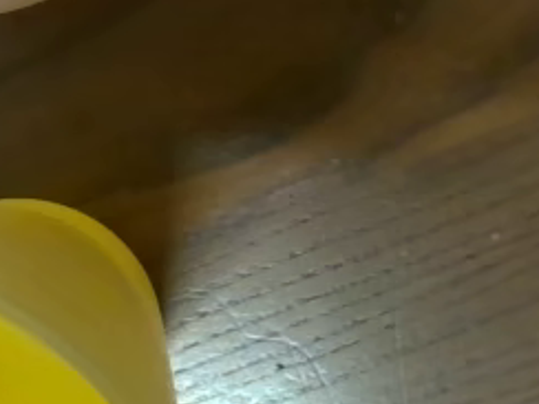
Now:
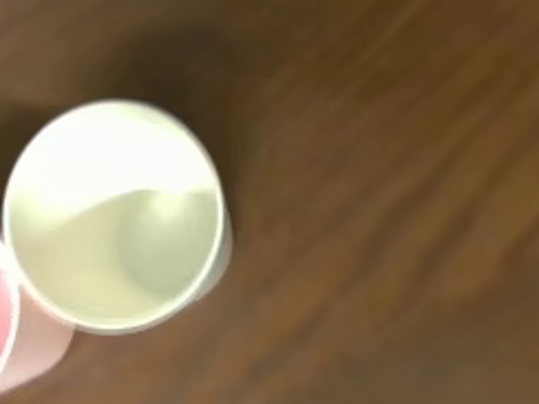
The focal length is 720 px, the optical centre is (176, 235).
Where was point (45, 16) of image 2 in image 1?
out of view
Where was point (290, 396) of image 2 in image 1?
out of view
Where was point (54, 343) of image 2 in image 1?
out of view
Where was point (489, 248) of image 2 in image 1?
out of view
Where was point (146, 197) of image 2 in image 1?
out of view
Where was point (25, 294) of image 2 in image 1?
out of view
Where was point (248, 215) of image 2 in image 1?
out of view
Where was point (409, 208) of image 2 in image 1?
out of view
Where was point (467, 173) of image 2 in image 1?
out of view
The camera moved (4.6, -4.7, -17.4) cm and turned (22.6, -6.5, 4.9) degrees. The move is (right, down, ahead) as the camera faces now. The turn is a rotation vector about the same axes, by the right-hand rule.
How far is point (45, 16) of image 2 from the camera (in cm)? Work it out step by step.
Same point in image 1: out of view, so can't triangulate
Depth by eye ≈ 35.3 cm
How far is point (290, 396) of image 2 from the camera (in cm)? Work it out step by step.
Same point in image 1: out of view, so can't triangulate
Depth by eye ≈ 29.9 cm
